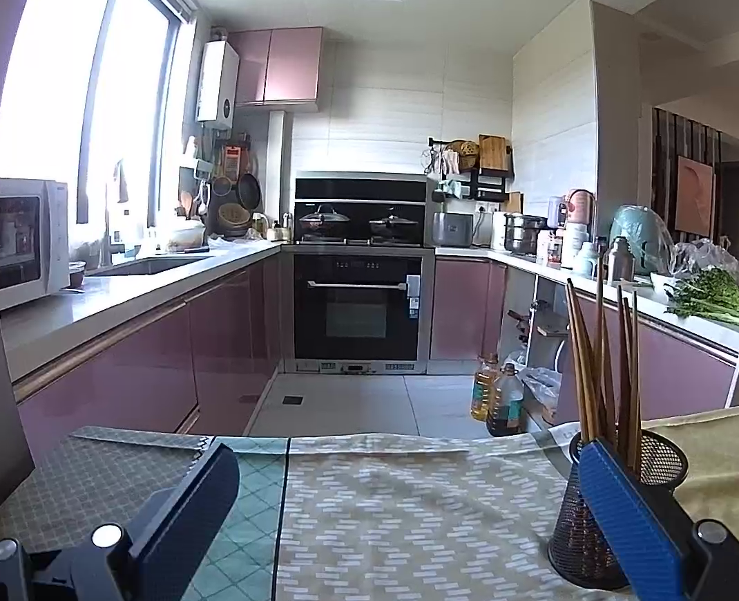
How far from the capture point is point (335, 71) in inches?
110.23

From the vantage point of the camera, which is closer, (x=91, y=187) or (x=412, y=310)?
(x=91, y=187)

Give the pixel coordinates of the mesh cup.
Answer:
(580, 542)

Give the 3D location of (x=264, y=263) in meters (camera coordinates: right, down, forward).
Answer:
(-0.570, -0.200, 2.262)

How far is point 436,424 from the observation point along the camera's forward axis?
6.660 ft

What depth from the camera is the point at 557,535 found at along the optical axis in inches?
10.35

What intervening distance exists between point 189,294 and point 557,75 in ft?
7.579

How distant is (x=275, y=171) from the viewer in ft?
9.347

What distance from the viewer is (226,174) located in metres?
2.678

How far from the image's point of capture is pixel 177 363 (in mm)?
1048

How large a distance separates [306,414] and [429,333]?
945 millimetres

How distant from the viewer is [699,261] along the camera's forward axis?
1036mm

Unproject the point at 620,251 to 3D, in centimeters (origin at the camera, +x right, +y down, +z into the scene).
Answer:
(92.6, -19.5, 138.6)

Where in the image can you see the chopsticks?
(605, 362)

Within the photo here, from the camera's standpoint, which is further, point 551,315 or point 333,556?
point 551,315

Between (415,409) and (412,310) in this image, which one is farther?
(412,310)

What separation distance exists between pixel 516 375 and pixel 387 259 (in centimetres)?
104.8

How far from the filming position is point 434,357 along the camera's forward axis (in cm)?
266.7

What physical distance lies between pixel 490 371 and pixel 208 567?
192.9 centimetres
